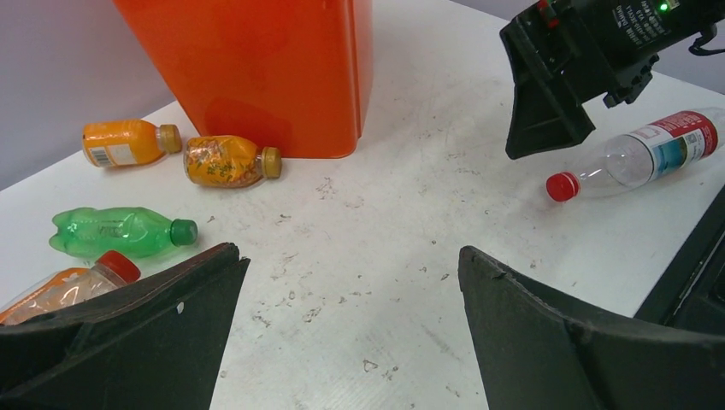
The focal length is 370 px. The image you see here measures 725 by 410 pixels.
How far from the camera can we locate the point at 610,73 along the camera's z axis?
255 mm

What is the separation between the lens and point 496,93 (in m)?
0.574

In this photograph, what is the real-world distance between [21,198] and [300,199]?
0.411 metres

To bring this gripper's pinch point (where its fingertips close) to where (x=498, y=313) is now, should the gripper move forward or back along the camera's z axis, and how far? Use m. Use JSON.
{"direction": "back", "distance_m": 0.044}

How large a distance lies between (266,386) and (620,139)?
1.525 feet

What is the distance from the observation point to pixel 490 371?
112mm

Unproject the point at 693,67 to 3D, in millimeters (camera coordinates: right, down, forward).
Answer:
(523, -223, 574)

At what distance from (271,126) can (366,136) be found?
0.454 ft

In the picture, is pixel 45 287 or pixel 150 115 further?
pixel 150 115

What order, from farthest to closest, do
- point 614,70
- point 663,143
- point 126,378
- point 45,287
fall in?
point 663,143
point 45,287
point 614,70
point 126,378

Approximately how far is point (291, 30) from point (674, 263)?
46.4 centimetres

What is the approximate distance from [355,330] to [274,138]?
0.276 meters

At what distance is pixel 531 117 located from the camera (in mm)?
295

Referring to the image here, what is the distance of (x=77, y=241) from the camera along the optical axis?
1.351 feet

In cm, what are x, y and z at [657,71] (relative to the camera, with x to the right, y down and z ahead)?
(49.4, -23.0, 60.8)

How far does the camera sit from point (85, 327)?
0.216ft

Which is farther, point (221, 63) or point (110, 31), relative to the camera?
point (110, 31)

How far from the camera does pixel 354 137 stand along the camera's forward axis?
50.8 cm

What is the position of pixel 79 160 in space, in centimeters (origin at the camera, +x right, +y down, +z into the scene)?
(-43.4, -7.7, 56.5)

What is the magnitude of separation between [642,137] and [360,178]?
0.329m

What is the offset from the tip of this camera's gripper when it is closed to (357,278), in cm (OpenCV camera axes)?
(0.2, 5.9, 25.7)

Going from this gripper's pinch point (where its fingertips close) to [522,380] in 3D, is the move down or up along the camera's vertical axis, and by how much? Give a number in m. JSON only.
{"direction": "down", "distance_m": 0.025}

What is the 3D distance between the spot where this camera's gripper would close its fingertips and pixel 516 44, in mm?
207

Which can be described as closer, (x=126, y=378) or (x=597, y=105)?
(x=126, y=378)

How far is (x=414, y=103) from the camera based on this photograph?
0.577 metres

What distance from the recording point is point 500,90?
22.80 inches

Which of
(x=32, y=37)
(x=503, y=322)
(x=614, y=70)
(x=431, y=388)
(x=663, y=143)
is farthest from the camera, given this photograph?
(x=32, y=37)
